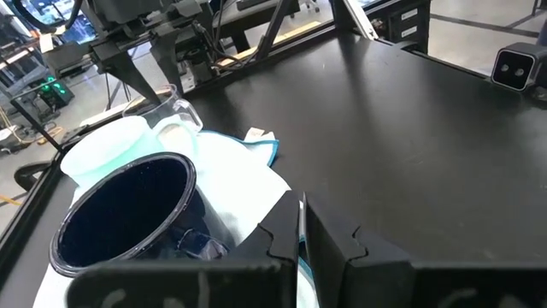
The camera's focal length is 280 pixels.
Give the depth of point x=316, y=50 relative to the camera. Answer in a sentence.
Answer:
It's about 63.4 cm away.
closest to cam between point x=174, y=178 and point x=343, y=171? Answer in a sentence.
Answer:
That's point x=174, y=178.
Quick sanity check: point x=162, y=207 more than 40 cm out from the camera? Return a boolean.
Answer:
False
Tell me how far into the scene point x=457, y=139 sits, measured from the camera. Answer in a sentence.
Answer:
Point x=457, y=139 sits about 31.5 cm away.
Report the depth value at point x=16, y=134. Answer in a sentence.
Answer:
Its depth is about 326.6 cm.
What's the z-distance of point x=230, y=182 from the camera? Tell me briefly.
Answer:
Depth: 32.4 cm.
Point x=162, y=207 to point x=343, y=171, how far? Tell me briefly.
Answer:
~20.3 cm
